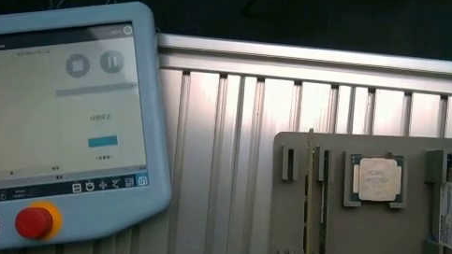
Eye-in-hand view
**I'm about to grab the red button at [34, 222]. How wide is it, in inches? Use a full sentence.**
A gripper closing on the red button at [34, 222] needs an opening of about 1.3 in.

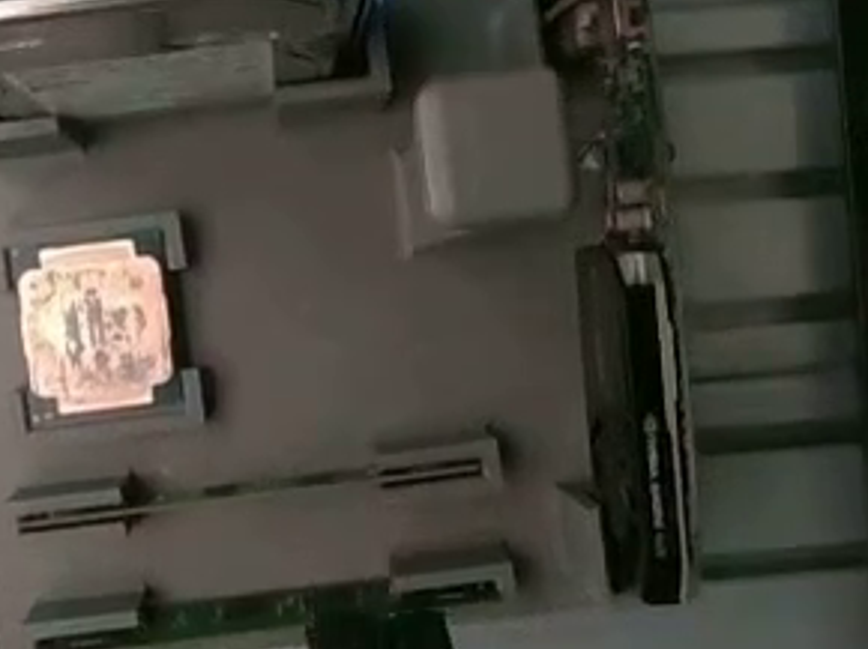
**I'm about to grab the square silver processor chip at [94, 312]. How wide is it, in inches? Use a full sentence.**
A gripper closing on the square silver processor chip at [94, 312] needs an opening of about 1.7 in.

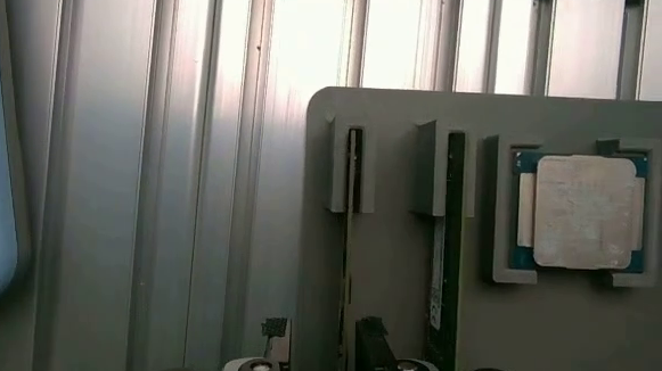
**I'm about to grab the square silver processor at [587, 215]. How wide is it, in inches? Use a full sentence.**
A gripper closing on the square silver processor at [587, 215] needs an opening of about 1.6 in.

